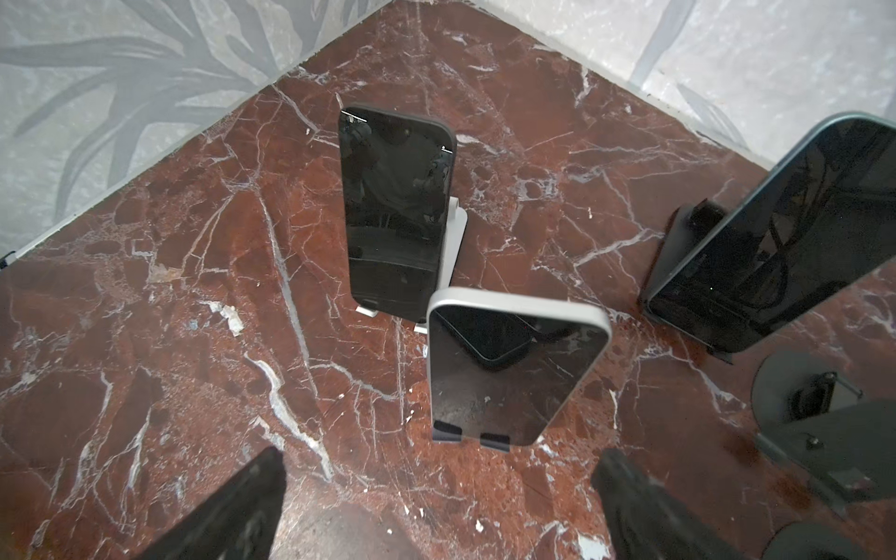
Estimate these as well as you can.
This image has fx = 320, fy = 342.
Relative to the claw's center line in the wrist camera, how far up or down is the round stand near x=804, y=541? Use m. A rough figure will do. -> 0.16 down
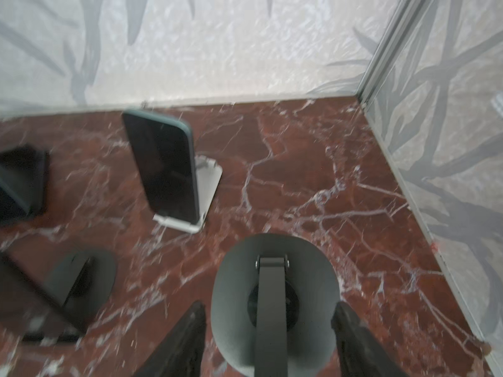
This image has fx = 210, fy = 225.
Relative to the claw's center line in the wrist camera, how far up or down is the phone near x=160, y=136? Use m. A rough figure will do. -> 0.04 up
